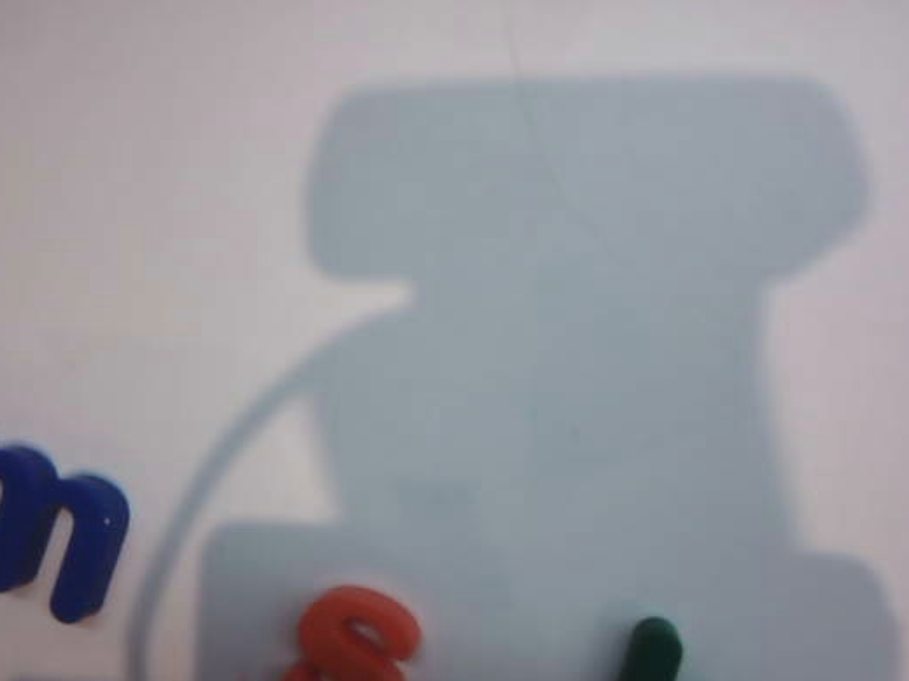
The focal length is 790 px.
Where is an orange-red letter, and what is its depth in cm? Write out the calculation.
Position in the image: (342, 655)
Edge pixels: (304, 650), (403, 680)
Span in the image = √((403 - 304)² + (680 - 650)²) = 103 px
Physical span ≈ 1.6 cm
Depth = focal length × physical span / span in the image = 790 × 1.6 / 103 = 12.3 cm
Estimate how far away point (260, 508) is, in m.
0.13
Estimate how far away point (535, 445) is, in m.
0.12
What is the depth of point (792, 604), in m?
0.12
